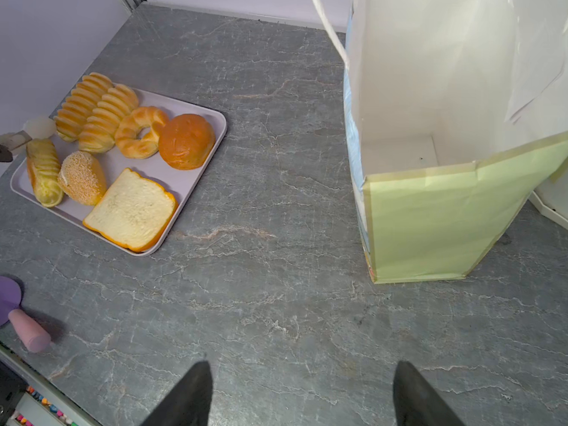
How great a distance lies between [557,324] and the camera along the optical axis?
12.14 inches

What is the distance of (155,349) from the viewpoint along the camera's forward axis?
40.9cm

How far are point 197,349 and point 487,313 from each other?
367 millimetres

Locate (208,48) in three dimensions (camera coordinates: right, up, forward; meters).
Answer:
(-0.160, 0.330, 0.631)

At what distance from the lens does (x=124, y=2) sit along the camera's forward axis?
0.78 metres

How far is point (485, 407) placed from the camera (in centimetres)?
29.8

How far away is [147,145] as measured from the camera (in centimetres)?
52.6

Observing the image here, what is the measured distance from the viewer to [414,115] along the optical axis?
1.291ft

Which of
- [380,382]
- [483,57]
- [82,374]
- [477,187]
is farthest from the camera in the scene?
[82,374]

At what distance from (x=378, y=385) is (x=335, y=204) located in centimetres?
22.4

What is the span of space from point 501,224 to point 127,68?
2.482 ft

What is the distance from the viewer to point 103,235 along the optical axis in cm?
47.4

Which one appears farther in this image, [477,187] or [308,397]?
[308,397]

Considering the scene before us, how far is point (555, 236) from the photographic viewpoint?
1.121 feet

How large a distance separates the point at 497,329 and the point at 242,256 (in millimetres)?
333

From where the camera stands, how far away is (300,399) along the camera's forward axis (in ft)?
1.13

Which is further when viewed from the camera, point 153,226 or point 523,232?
point 153,226

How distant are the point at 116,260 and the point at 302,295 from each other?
0.31 metres

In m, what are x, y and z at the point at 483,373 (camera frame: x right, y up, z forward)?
(0.222, -0.167, 0.309)

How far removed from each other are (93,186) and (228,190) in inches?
8.98

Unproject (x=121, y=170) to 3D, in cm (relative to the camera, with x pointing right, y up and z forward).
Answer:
(-29.6, 7.2, 54.8)

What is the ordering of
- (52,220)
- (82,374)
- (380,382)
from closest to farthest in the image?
1. (380,382)
2. (82,374)
3. (52,220)

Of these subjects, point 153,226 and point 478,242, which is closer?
point 478,242
